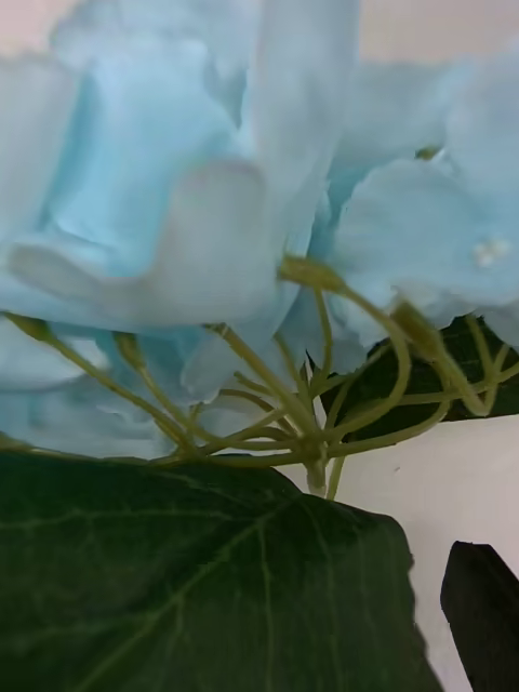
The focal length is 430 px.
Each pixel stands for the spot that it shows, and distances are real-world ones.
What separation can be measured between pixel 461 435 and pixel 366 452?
32 mm

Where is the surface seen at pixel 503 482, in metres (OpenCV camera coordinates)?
(0.085, 0.047, 0.145)

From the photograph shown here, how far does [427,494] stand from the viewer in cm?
14.4

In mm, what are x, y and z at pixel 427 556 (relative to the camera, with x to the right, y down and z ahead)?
(60, 74, 149)

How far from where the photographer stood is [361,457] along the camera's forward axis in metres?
0.14

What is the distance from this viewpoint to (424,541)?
0.15m

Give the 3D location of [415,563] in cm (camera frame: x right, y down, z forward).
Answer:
(5.6, 7.7, 14.9)

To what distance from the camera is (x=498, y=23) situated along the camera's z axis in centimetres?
11.6

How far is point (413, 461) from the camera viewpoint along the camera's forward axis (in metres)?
0.14

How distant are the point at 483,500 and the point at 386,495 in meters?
0.04

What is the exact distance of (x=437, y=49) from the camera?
0.12 meters

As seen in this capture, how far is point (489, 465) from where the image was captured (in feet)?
0.47

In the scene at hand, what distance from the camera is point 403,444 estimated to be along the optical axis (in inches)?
5.48

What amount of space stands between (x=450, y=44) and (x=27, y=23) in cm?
11.3

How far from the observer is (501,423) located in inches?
5.53
